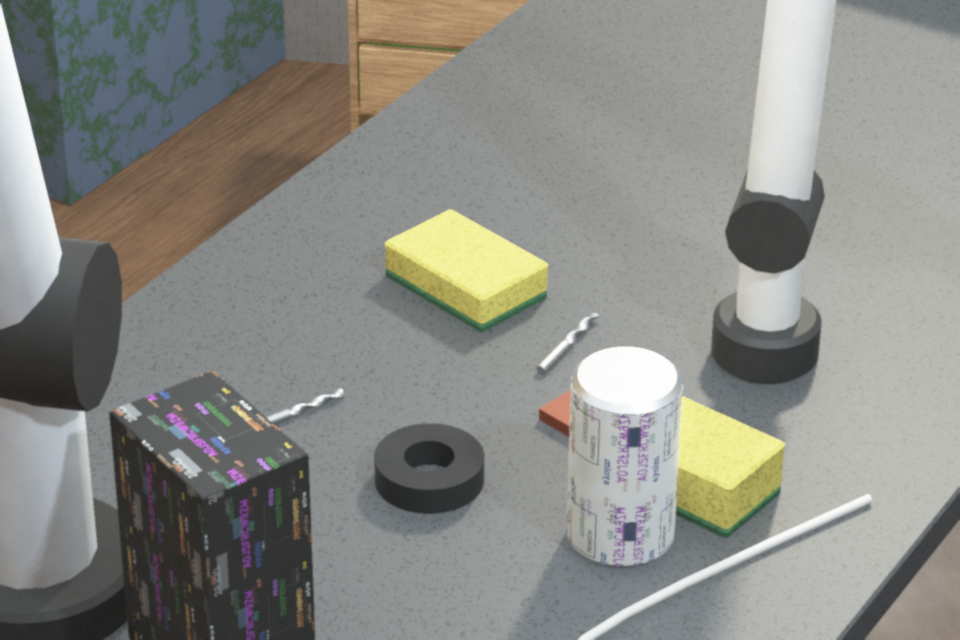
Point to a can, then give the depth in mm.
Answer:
[623,456], 1609 mm

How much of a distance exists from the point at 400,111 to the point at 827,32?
508 millimetres

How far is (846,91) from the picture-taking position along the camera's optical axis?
215.0 cm

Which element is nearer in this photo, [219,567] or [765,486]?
[219,567]

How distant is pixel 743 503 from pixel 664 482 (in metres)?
0.075

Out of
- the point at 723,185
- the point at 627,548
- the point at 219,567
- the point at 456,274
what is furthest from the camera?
the point at 723,185

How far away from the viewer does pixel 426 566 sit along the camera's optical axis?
1661 mm

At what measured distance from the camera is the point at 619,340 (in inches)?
73.33

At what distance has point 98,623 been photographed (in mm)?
1589

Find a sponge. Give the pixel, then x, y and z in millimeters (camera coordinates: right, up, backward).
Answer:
(466, 270), at (-9, 34, -1880)

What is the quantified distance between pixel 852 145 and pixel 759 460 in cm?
46.6

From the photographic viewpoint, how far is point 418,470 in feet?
5.608

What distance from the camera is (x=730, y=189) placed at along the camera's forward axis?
2026 millimetres

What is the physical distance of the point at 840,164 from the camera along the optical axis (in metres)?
2.057

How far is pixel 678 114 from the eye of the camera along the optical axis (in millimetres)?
2118

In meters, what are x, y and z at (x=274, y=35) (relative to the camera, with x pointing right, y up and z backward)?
(-0.305, 0.422, -4.073)

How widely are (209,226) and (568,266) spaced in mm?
1842

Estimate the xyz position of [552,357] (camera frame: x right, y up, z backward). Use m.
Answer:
(0.048, -0.025, -1.833)
